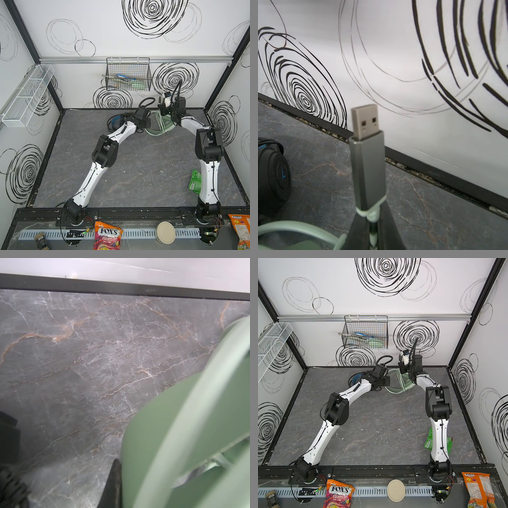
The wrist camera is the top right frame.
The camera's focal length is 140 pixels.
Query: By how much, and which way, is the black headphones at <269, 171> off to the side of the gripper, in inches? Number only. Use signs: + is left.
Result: +6
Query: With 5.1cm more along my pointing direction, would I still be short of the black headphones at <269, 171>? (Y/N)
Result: Y
